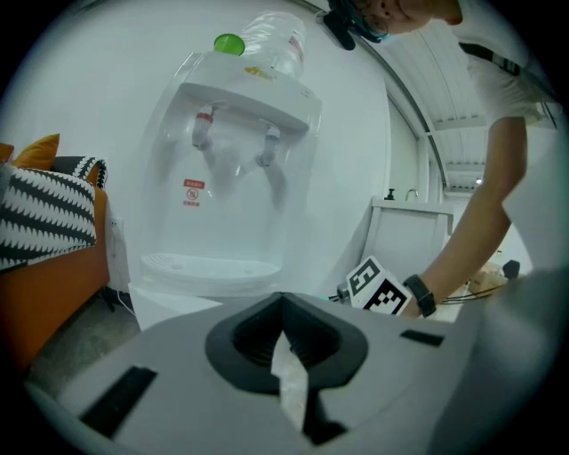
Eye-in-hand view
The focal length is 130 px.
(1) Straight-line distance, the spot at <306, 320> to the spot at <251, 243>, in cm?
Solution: 19.3
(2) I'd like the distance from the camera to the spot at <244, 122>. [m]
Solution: 0.205
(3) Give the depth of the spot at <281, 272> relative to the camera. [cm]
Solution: 25.3
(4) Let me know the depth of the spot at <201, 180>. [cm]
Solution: 19.5
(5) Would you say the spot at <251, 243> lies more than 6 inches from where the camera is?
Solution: yep
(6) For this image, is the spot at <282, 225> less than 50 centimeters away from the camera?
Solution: yep
